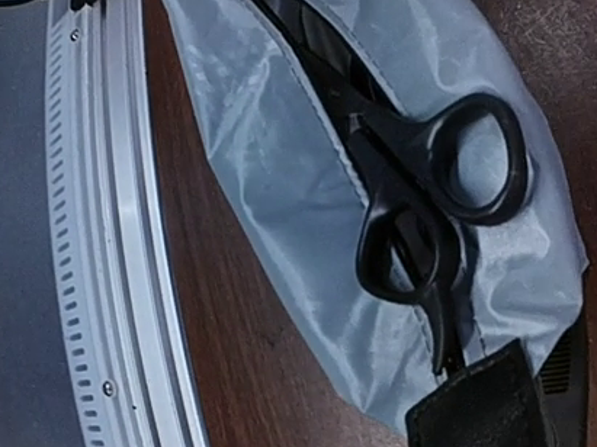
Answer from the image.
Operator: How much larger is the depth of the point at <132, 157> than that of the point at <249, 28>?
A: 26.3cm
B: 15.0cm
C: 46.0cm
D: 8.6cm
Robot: B
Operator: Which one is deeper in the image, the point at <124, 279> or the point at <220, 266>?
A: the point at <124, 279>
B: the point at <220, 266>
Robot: A
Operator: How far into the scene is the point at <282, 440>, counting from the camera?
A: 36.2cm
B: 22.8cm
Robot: B
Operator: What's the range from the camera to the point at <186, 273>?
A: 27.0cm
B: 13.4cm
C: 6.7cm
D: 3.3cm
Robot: A
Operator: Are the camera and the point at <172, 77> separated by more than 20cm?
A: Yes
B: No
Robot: A
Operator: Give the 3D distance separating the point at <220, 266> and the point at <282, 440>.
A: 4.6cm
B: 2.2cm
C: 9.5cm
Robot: C
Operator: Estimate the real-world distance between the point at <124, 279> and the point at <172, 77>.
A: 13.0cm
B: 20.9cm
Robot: A
